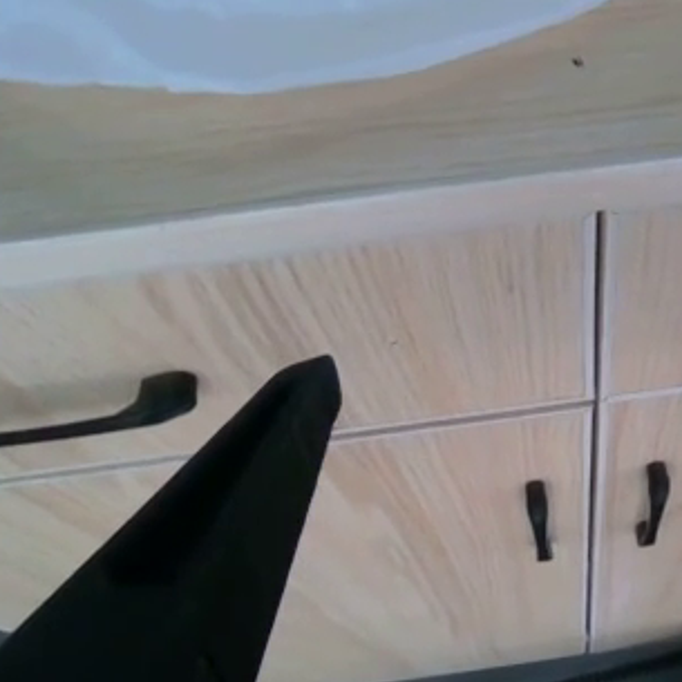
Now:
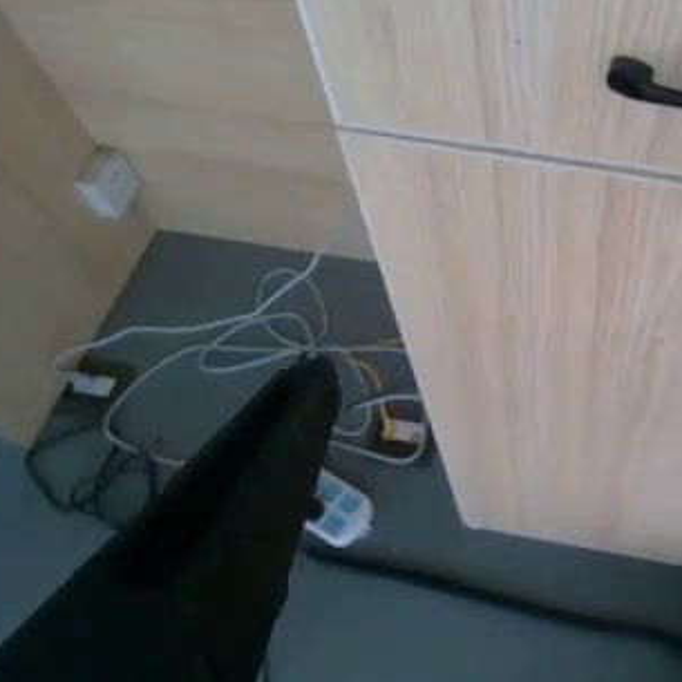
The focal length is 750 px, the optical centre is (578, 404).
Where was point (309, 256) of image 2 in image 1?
hidden
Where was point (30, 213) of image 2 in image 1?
out of view
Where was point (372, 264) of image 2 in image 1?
hidden
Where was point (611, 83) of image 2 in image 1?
out of view
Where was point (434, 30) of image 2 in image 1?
out of view
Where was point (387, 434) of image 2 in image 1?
hidden
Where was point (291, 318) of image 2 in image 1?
hidden
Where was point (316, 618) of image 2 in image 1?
out of view
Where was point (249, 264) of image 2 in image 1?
out of view
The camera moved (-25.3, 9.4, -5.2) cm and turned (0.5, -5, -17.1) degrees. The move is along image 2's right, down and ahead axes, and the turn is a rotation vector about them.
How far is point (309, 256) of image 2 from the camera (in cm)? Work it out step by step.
Match in image 1: hidden, so can't triangulate
Depth ≈ 127.0 cm
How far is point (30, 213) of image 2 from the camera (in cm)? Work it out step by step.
Match in image 1: out of view, so can't triangulate
Depth ≈ 103.8 cm
